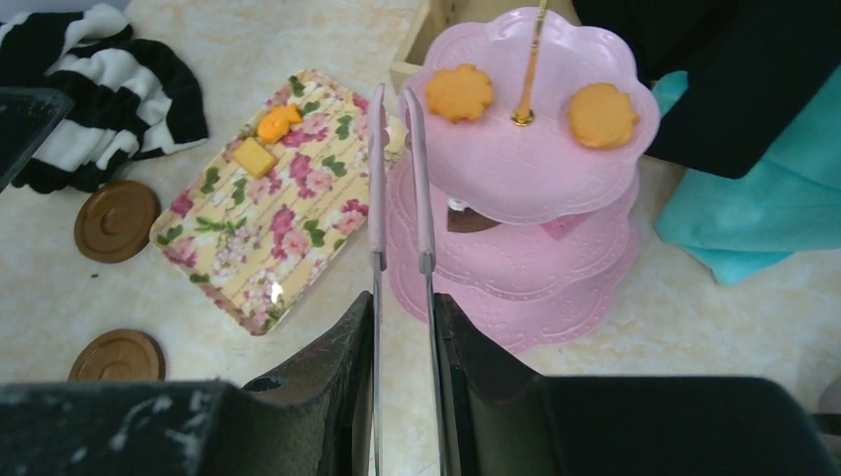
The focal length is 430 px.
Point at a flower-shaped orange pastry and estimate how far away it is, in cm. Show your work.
Location: (273, 128)
Opposite edges: (260, 138), (296, 107)
Span in the image = √((296 - 260)² + (138 - 107)²) = 48 px
True span ≈ 6.1 cm
Depth = focal length × true span / span in the image = 430 × 6.1 / 48 = 54.6 cm
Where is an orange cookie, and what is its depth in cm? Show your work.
Location: (459, 89)
Opposite edges: (426, 98), (492, 88)
Span in the image = √((492 - 426)² + (98 - 88)²) = 67 px
True span ≈ 4.2 cm
Depth = focal length × true span / span in the image = 430 × 4.2 / 67 = 27.0 cm
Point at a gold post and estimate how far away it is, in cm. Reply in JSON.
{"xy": [524, 114], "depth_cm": 26.9}
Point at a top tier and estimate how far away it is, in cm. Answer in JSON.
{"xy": [527, 176], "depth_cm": 26.2}
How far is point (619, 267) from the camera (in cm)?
42.0
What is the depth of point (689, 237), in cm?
41.0
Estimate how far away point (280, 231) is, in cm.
50.0
